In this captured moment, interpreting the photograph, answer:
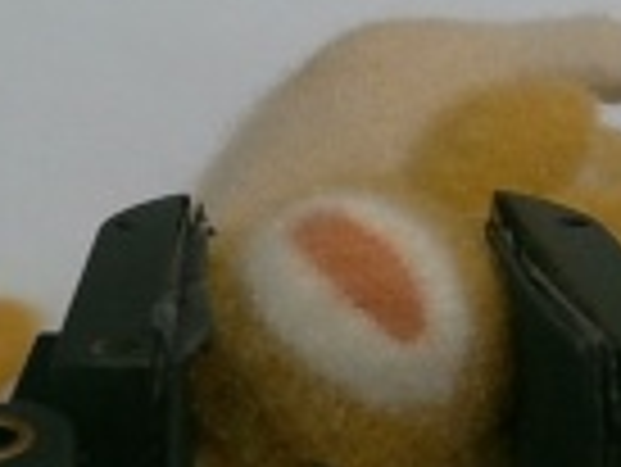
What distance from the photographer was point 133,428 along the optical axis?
7.5cm

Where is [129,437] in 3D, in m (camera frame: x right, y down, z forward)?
(-0.014, 0.016, 0.075)

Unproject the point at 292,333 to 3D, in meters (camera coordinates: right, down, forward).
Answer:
(-0.002, 0.009, 0.091)

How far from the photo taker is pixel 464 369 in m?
0.091

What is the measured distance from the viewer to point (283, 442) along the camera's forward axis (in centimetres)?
9.1

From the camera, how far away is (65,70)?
0.931ft

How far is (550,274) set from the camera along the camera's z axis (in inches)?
3.60

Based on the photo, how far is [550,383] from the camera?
86 mm

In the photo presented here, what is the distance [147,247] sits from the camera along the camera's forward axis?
0.095 metres

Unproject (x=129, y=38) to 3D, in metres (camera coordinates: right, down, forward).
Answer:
(-0.055, -0.059, 0.293)

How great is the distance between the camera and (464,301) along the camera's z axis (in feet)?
0.307

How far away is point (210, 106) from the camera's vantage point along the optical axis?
10.95 inches
